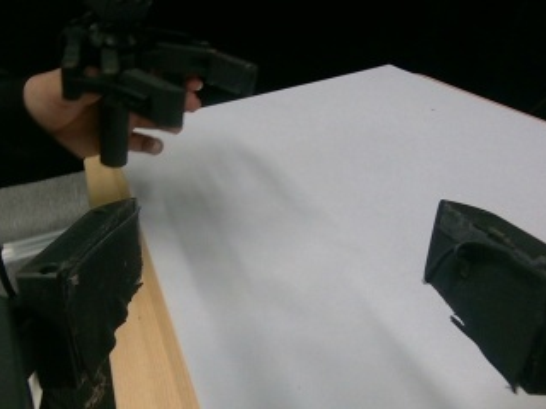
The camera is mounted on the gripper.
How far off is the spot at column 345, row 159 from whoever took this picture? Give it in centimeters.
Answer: Estimated at 43.7cm.
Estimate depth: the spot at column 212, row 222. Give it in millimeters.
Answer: 354mm.
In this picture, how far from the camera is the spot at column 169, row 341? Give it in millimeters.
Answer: It's 254mm away.
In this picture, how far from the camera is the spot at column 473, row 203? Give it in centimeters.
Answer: About 36.4cm from the camera.
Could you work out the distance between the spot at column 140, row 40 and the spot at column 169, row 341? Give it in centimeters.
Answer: roughly 21.9cm
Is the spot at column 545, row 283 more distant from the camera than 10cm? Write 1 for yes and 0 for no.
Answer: 0
